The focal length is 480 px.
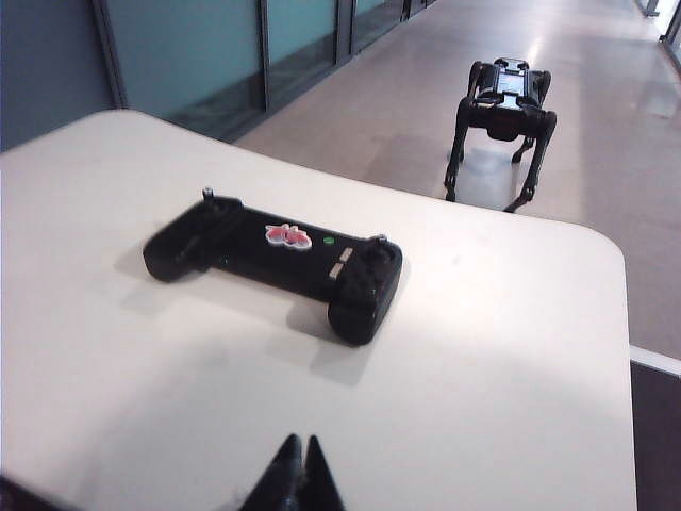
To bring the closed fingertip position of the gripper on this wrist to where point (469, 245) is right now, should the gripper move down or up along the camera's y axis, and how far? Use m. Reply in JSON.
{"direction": "up", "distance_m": 0.046}

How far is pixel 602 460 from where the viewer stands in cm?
32.5

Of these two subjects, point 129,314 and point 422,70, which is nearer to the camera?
point 129,314

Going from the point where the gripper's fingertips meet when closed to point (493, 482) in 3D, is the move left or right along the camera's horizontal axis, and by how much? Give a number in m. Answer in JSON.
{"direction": "right", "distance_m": 0.102}

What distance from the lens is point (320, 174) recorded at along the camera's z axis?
2.007 ft

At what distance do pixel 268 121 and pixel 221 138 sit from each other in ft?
1.22

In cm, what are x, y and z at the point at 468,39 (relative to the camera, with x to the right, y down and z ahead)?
(99.9, -175.1, 398.0)

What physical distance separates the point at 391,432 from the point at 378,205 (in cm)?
29.0

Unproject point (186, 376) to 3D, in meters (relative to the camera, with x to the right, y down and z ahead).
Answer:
(-0.119, 0.091, 0.361)

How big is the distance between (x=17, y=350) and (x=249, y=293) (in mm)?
180

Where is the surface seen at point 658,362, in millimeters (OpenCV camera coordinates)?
(422, 147, 658)

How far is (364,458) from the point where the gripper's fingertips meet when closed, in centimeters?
24.3

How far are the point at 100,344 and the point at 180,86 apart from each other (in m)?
1.68

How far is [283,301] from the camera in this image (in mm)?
428

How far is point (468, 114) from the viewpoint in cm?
162.8

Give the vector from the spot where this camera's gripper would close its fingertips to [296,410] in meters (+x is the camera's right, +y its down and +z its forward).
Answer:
(-0.027, 0.073, 0.247)

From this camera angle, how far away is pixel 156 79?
1718mm

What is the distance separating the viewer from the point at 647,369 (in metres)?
0.64

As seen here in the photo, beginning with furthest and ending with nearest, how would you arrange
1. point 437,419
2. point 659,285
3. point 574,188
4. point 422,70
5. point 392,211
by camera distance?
point 422,70 → point 574,188 → point 659,285 → point 392,211 → point 437,419

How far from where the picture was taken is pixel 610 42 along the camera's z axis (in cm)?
422.5

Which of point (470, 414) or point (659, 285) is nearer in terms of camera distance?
point (470, 414)

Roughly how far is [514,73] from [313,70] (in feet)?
4.63

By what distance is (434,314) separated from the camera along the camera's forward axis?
42.4cm

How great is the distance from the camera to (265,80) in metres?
2.39

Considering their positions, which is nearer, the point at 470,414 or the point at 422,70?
the point at 470,414

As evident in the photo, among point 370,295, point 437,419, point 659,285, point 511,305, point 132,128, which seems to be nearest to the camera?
point 437,419

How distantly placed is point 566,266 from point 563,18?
526.8 centimetres
